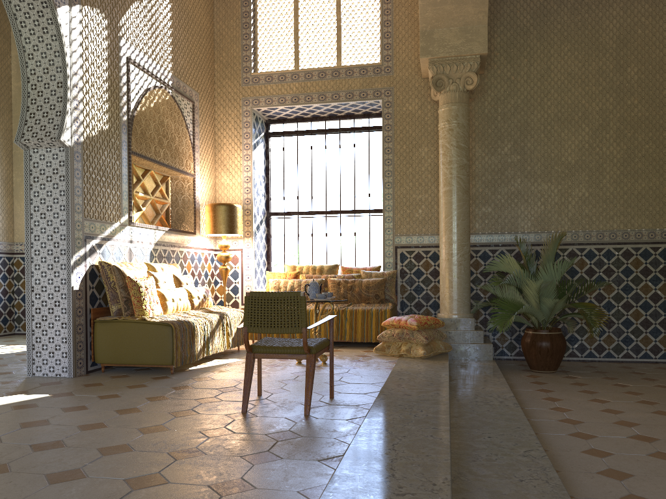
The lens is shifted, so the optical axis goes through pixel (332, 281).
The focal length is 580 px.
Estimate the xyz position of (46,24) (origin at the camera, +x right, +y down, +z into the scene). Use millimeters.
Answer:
(-3747, -3368, 7532)

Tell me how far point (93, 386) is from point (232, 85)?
307 inches

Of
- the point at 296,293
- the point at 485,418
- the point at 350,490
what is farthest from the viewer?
the point at 485,418

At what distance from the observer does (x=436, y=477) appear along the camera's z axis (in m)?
3.88

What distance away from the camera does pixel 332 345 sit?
6.34 metres

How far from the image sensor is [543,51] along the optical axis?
1124cm

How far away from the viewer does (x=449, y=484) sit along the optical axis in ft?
12.3

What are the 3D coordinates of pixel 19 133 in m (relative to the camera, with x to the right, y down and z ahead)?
(-4.17, -1.98, 7.67)

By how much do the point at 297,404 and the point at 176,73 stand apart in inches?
296

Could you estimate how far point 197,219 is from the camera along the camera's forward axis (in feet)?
38.3

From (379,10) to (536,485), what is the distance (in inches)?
423

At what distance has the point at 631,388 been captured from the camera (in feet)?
28.3

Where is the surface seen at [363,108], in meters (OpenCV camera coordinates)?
(0.66, -3.76, 12.48)

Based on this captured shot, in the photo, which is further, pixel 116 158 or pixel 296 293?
pixel 116 158

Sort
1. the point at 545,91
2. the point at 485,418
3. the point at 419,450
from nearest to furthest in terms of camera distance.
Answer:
the point at 419,450 → the point at 485,418 → the point at 545,91

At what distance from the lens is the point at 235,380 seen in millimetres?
7493

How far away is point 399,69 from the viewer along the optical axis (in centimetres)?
1179

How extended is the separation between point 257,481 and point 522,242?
7.97 m

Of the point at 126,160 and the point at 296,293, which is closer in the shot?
the point at 296,293

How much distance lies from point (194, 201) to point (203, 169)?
34.9 inches

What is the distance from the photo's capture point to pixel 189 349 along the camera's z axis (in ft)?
27.0

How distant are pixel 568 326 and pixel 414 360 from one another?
13.0ft

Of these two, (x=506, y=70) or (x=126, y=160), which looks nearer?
(x=126, y=160)
